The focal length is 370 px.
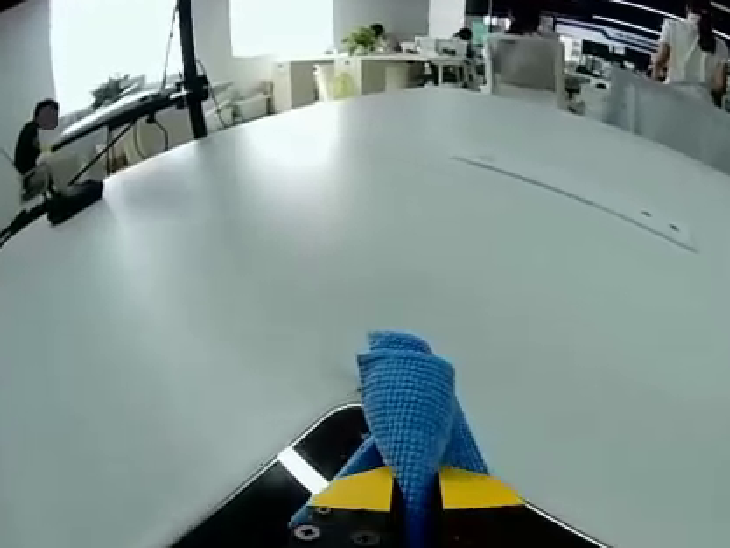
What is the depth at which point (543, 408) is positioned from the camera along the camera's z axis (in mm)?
142

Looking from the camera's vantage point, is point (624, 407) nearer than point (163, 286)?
Yes

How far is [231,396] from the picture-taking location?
160mm

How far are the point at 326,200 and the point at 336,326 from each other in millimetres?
166

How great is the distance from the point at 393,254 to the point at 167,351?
0.156 metres

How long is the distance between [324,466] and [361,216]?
210mm

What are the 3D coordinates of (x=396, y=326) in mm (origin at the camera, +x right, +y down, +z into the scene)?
(17, 28, 192)

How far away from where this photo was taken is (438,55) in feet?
10.622

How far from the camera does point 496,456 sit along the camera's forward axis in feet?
0.416

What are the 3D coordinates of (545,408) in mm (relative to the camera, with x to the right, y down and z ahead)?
(80, 60, 142)

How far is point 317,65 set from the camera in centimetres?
399.5

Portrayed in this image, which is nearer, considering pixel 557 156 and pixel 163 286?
pixel 163 286

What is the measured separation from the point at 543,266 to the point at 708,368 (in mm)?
134

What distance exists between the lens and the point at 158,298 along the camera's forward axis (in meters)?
0.225

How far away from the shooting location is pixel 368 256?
0.813ft

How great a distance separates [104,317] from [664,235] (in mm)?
483

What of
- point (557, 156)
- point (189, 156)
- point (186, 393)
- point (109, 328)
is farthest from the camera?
point (189, 156)

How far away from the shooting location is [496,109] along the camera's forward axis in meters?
0.720

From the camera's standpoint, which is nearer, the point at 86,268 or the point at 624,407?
the point at 624,407

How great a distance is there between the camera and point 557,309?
19.5 cm

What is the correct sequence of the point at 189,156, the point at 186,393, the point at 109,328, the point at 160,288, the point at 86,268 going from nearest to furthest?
the point at 186,393, the point at 109,328, the point at 160,288, the point at 86,268, the point at 189,156

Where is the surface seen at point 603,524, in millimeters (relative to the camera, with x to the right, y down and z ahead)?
(89, 94, 93)

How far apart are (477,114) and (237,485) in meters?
0.718
